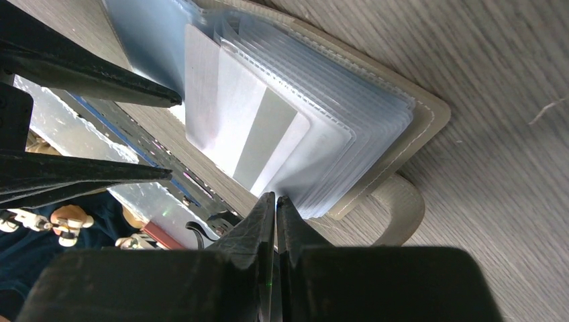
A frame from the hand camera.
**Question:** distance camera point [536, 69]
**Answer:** 6.9 centimetres

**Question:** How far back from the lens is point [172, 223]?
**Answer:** 50.7 centimetres

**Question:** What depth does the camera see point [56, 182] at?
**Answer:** 11.4 centimetres

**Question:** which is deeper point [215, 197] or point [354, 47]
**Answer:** point [215, 197]

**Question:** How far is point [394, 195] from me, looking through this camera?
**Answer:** 12.4 centimetres

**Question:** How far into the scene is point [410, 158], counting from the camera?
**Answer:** 11.1 centimetres

